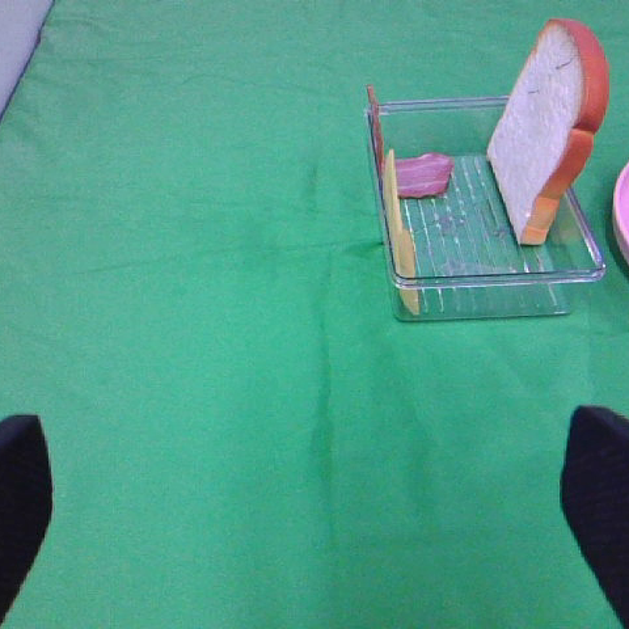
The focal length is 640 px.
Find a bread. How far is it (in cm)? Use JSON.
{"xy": [541, 138], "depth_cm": 44.6}
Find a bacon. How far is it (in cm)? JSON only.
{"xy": [426, 173], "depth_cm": 52.4}
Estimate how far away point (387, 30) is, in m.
0.682
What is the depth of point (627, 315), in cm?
43.8
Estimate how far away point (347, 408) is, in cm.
39.9
